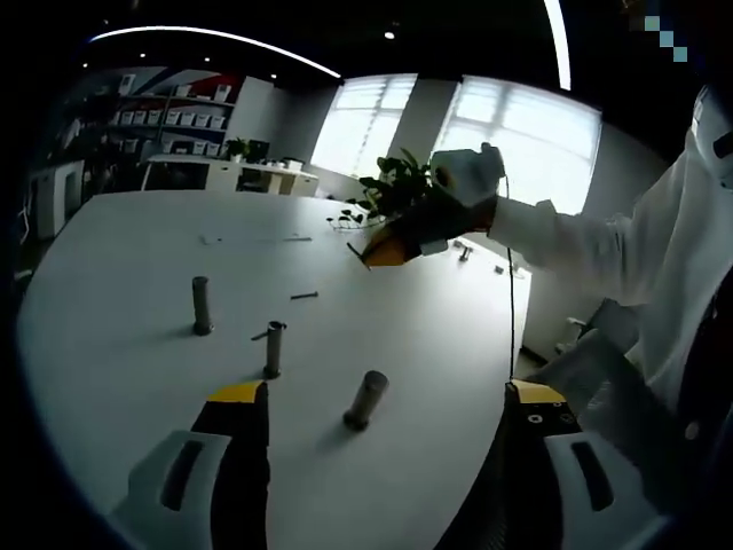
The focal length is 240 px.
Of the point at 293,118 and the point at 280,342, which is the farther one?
the point at 293,118

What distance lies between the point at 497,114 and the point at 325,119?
3.044 metres

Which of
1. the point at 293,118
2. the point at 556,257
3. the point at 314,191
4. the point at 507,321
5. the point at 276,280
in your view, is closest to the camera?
the point at 556,257

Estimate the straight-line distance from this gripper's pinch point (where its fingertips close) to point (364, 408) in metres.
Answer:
0.087

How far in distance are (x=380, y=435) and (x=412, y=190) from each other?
83.3 centimetres

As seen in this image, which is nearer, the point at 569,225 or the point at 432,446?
the point at 432,446

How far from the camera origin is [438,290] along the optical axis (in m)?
0.600

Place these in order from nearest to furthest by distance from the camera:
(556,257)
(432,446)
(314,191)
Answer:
(432,446) → (556,257) → (314,191)

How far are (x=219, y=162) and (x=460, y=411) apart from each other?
3064 millimetres

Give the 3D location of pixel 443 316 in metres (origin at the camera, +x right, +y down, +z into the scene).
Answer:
(0.124, 0.074, 0.471)

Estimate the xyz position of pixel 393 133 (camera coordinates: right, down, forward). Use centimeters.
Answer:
(15.9, -201.8, 292.1)

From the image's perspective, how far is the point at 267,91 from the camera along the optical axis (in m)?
3.669

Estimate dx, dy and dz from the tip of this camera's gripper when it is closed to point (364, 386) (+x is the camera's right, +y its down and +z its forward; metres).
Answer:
(-0.017, 0.025, 0.061)

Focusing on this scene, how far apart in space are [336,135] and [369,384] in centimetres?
430.0

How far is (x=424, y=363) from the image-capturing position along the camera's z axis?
0.320 metres

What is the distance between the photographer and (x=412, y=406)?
9.53 inches

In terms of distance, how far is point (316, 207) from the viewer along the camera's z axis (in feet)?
3.424

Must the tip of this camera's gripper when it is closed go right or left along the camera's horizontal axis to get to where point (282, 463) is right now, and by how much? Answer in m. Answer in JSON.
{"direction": "left", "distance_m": 0.081}

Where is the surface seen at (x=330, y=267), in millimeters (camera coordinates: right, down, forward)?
(-108, -25, 504)

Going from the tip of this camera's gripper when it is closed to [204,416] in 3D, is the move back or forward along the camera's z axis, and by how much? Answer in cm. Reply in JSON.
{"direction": "back", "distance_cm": 5.6}

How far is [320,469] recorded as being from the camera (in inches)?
5.72

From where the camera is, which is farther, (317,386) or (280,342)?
(317,386)

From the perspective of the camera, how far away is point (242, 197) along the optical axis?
821 mm

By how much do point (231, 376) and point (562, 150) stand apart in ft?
9.282

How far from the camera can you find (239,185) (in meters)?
3.466

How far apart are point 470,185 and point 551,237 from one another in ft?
0.433

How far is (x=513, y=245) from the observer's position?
28.4 centimetres
